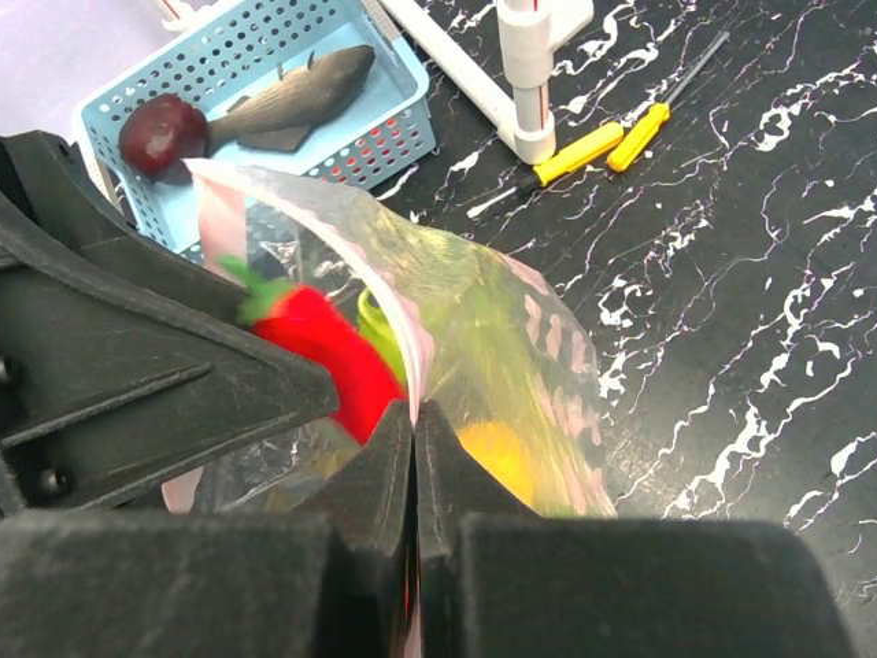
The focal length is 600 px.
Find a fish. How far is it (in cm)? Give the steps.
Position in the image: (269, 122)
Opposite edges: (241, 146), (364, 45)
Size in the image = sqrt((364 - 241)^2 + (146 - 45)^2) = 159 px
Physical size: about 15.5 cm
Depth = focal length * physical size / size in the image = 600 * 15.5 / 159 = 58.5 cm
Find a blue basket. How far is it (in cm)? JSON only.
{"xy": [217, 62], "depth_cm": 59.1}
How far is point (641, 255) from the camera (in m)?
0.474
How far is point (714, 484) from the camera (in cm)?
41.7
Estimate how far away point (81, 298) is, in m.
0.143
